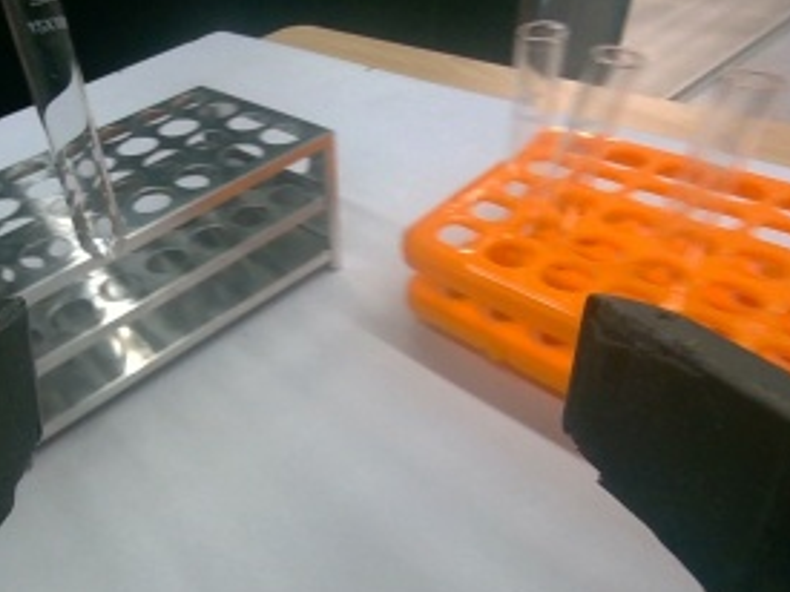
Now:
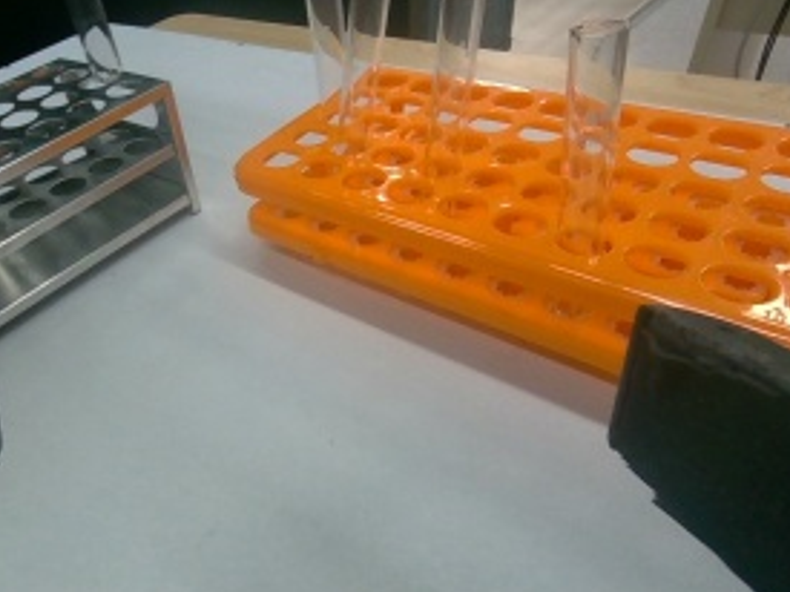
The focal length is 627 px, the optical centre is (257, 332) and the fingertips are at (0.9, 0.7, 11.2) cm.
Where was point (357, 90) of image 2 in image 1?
[538, 153]
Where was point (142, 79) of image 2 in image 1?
[298, 122]
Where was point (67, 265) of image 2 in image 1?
[200, 324]
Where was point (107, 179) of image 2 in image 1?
[254, 234]
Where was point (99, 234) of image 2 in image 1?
[235, 290]
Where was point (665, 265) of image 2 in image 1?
out of view
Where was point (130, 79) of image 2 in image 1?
[285, 121]
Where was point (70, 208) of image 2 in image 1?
[213, 265]
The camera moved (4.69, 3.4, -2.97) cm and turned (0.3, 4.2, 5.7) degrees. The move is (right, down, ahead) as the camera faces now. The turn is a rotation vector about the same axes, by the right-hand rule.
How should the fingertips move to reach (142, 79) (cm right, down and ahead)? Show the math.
Match in image 1: (298, 122)
Lens distortion: small
Corrected for the turn = (298, 122) rotated by (-0.3, -4.2, -5.7) degrees = (231, 125)
Parallax in x = 231 - 142 = 89 px
Pixels from centre = 231 - 257 = -26 px
Depth = (focal length · move right - pixels from centre · move ahead) / parallax = (627 · 4.69 - (-26) · (-2.97)) / 89 = (2940.63 - 77.22) / 89 = 2863.41 / 89 = 32.2 cm
Right of the camera = (x - centre x) · depth / focal length = (142 - 257) · 32.2 / 627 = -5.9 cm
Down from the camera = (y - centre y) · depth / focal length = (79 - 332) · 32.2 / 627 = -13.0 cm
From the fingertips = (right, down, depth) - fingertips = (-5.9, -13.0, 32.2) - (0.9, 0.7, 11.2) = (-6.8, -13.7, 21.0) cm
Between the fingers? no
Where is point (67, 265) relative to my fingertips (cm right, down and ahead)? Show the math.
Match in image 1: (200, 324)
Lens distortion: small
Corrected for the turn = (200, 324) rotated by (-0.3, -4.2, -5.7) degrees = (153, 335)
Parallax in x = 153 - 67 = 86 px
Pixels from centre = 153 - 257 = -104 px
Depth = (focal length · move right - pixels from centre · move ahead) / parallax = (627 · 4.69 - (-104) · (-2.97)) / 86 = (2940.63 - 308.88) / 86 = 2631.75 / 86 = 30.6 cm
Right of the camera = (x - centre x) · depth / focal length = (67 - 257) · 30.6 / 627 = -9.3 cm
Down from the camera = (y - centre y) · depth / focal length = (265 - 332) · 30.6 / 627 = -3.3 cm
From the fingertips = (right, down, depth) - fingertips = (-9.3, -3.3, 30.6) - (0.9, 0.7, 11.2) = (-10.2, -4.0, 19.4) cm
Between the fingers? no
